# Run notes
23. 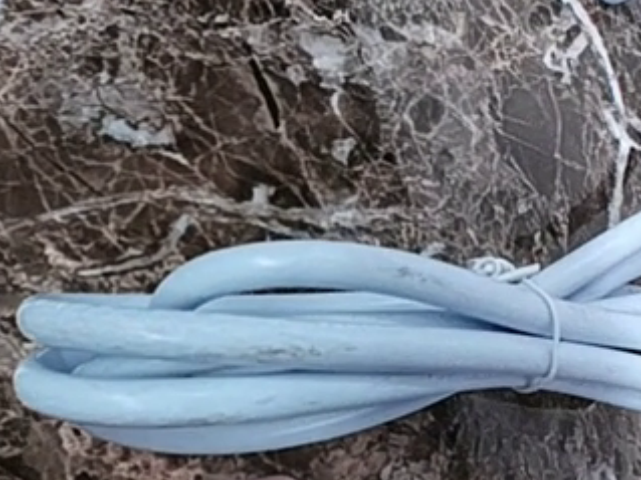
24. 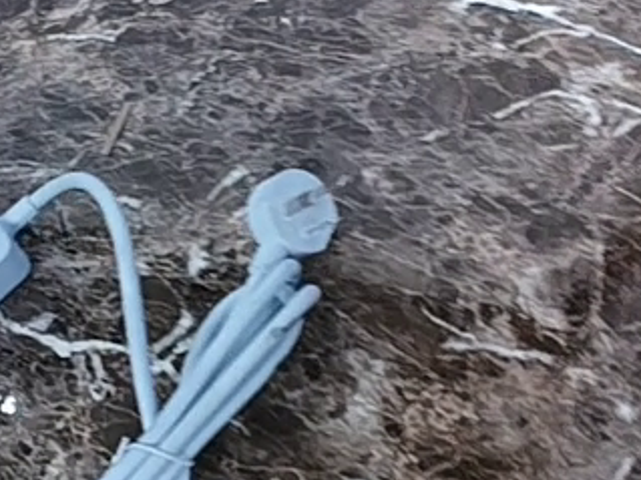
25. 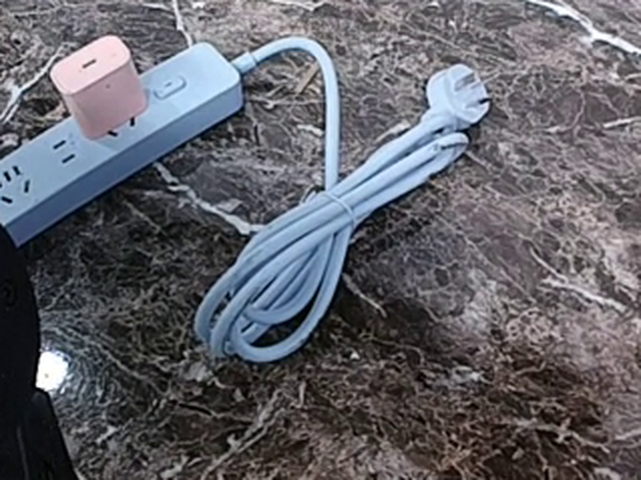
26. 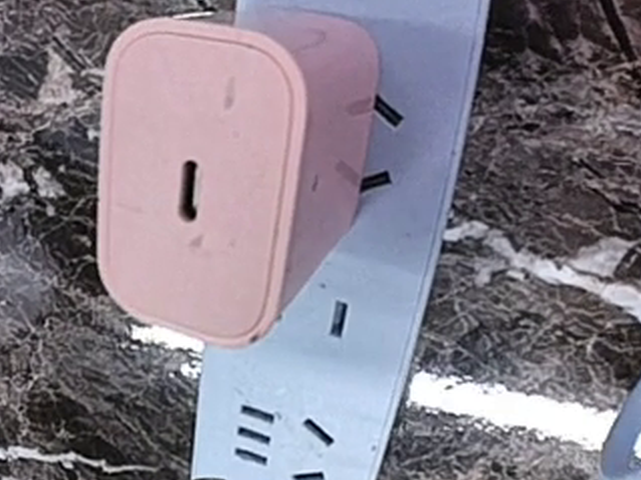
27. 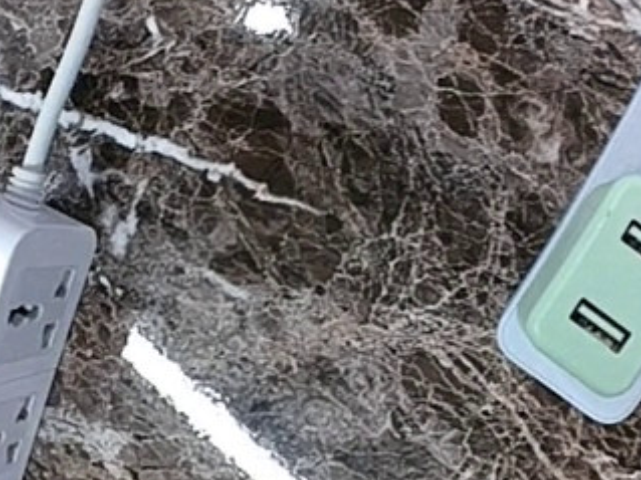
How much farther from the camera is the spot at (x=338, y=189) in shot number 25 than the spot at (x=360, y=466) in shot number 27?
12.6 cm.
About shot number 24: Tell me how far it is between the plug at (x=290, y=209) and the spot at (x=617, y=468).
About 17.5 cm.
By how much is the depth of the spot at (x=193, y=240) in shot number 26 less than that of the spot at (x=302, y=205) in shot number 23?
6.5 cm.
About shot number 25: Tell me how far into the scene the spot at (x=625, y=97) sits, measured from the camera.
About 41.3 cm.
